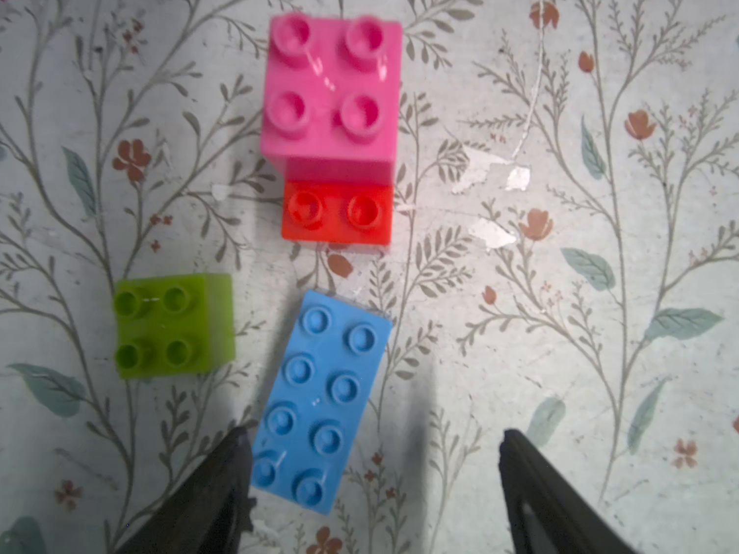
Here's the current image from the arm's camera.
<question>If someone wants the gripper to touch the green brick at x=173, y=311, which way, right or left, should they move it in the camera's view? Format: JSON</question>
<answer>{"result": "left"}</answer>
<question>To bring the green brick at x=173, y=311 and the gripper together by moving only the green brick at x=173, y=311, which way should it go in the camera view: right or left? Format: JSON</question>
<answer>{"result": "right"}</answer>
